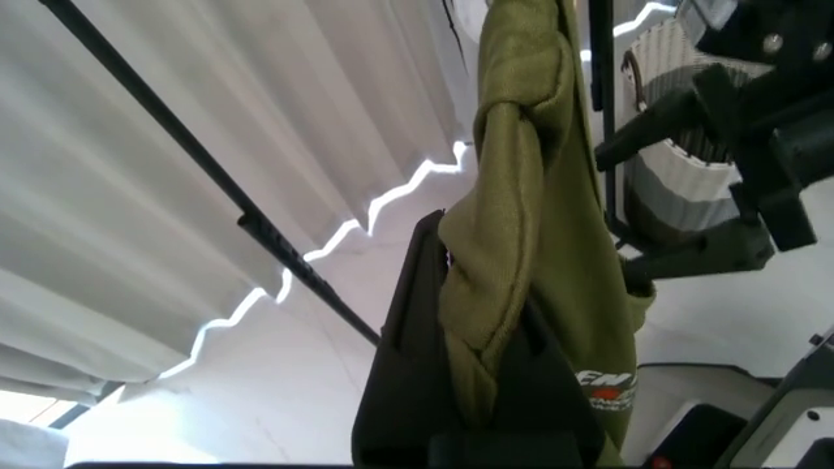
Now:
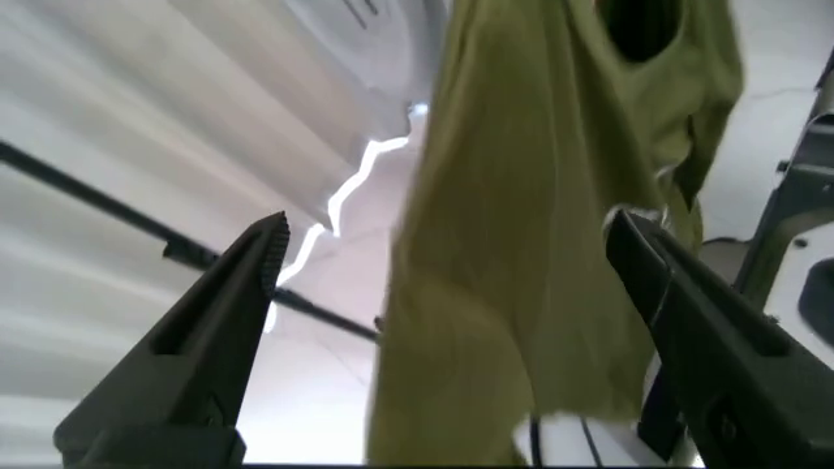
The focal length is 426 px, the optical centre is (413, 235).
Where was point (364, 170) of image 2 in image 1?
[412, 183]
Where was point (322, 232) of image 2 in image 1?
[355, 228]
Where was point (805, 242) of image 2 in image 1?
[817, 417]
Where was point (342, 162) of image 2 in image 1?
[395, 170]
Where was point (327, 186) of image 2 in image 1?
[374, 188]
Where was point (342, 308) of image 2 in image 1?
[353, 305]
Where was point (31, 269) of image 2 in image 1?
[98, 183]
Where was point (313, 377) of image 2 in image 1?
[307, 360]
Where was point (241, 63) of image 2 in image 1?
[339, 57]
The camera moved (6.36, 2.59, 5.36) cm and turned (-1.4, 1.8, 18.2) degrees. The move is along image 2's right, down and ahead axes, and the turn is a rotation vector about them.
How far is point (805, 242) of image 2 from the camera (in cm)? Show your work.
Match in image 1: (817, 417)
Lens distortion: small
Corrected for the turn = (817, 417) rotated by (1.4, -1.8, -18.2) degrees = (823, 272)
Disparity in y = 272 - 242 = 30 px
Pixels from centre = 272 - 235 = 37 px
Depth = (focal length · move down - pixels from centre · move ahead) / disparity = (426 · 2.59 - 37 · 5.36) / 30 = (1103.34 - 198.32) / 30 = 905.02 / 30 = 30.2 cm
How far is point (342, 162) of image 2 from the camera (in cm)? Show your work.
Match in image 1: (395, 170)
Lens distortion: small
Corrected for the turn = (395, 170) rotated by (1.4, -1.8, -18.2) degrees = (361, 170)
Disparity in x = 361 - 342 = 19 px
Pixels from centre = 361 - 413 = -52 px
Depth = (focal length · move right - pixels from centre · move ahead) / disparity = (426 · 6.36 - (-52) · 5.36) / 19 = (2709.36 - (-278.72)) / 19 = 2988.08 / 19 = 157.3 cm
